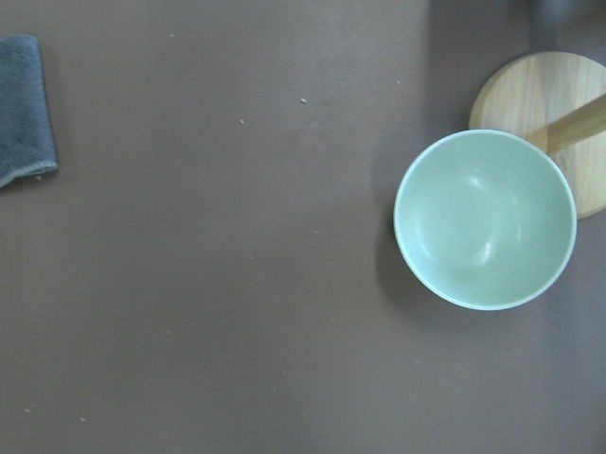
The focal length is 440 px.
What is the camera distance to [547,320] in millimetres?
368

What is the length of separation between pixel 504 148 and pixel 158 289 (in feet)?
0.981

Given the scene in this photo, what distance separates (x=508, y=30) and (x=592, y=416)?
13.38 inches

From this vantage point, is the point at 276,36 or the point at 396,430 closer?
the point at 396,430

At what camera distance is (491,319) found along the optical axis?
0.368 meters

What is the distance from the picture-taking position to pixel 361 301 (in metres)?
0.368

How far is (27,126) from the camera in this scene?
366 millimetres

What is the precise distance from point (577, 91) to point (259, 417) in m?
0.384

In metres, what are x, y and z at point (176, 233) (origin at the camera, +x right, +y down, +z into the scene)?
(-0.108, 0.006, 0.372)

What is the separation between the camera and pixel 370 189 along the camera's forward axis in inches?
14.83

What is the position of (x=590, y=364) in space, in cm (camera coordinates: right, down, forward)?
(24.0, 11.7, 36.5)

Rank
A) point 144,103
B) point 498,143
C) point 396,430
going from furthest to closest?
point 144,103
point 396,430
point 498,143

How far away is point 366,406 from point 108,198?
27.9cm

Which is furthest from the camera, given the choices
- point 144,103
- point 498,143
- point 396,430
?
point 144,103

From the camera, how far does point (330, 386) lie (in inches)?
14.23

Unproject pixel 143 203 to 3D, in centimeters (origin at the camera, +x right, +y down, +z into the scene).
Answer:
(-13.7, -1.9, 37.4)

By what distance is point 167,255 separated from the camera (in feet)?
1.214

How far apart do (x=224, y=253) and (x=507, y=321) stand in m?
0.244

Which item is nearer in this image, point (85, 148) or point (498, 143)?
point (498, 143)

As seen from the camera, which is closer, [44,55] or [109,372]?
[109,372]

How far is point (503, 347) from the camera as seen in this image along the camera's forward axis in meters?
0.366

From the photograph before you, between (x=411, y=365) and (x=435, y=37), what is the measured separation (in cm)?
28.7

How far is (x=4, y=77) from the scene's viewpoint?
37.1 centimetres
